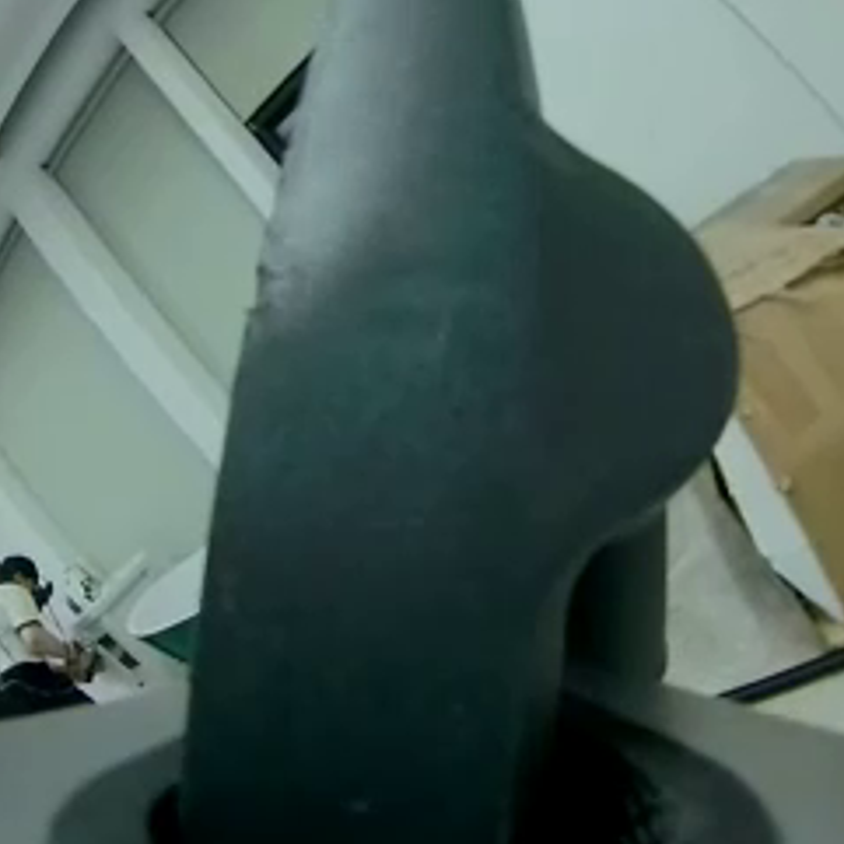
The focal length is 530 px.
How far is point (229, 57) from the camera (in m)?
1.850
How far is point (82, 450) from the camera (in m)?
2.602
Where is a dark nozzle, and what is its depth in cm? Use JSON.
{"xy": [418, 429], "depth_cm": 5.8}
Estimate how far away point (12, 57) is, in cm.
160.6
